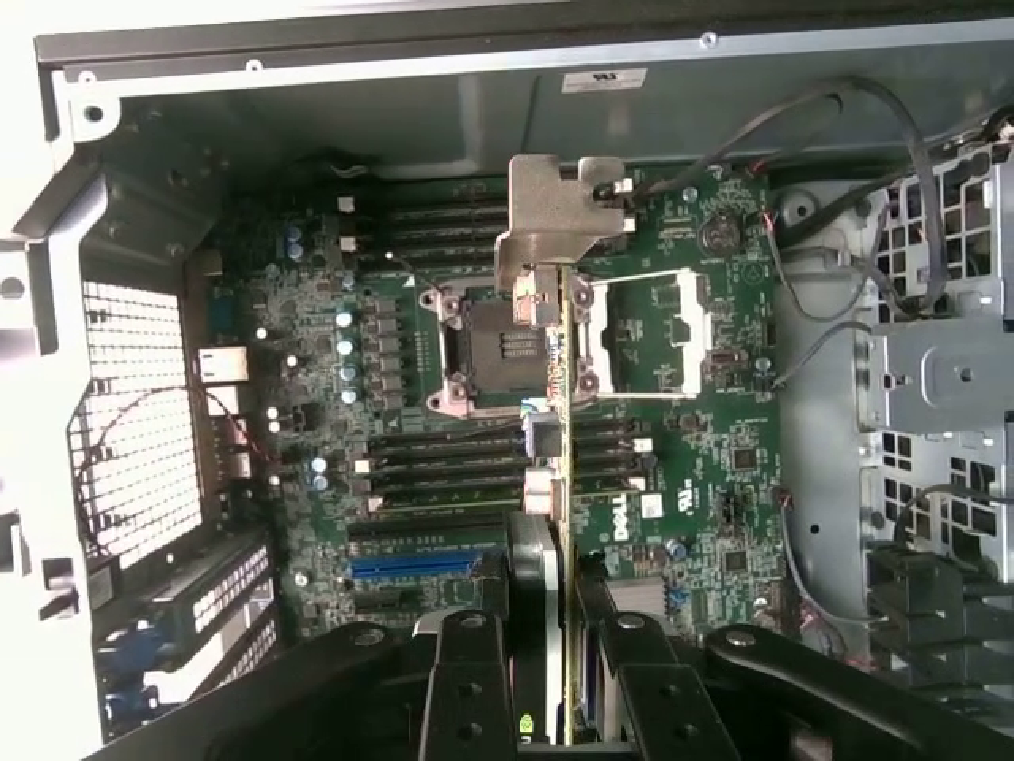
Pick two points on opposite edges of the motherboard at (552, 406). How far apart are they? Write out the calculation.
Actual size ≈ 28.9 cm
Opposite edges: (248, 418), (774, 398)
Size in the image = √((774 − 248)² + (418 − 398)²) = 526 px
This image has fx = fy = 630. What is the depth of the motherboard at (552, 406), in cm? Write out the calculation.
Distance = focal length × actual size ÷ size in the image = 630 × 28.9 ÷ 526 = 34.6 cm
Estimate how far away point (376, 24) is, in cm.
18.6
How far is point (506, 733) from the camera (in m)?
0.073
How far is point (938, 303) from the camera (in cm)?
28.8
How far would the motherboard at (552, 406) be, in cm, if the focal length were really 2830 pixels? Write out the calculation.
Distance = focal length × actual size ÷ size in the image = 2830 × 28.9 ÷ 526 = 155.5 cm
